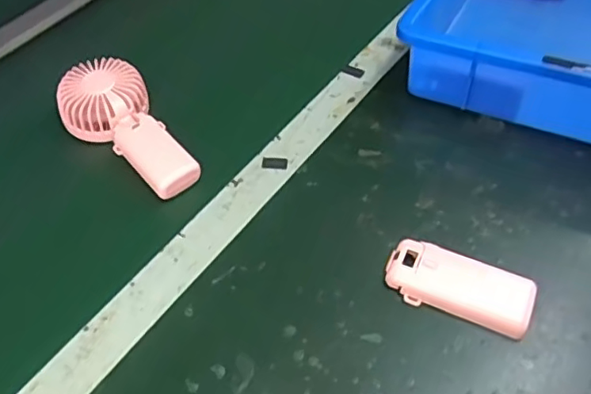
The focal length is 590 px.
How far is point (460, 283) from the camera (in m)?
0.401
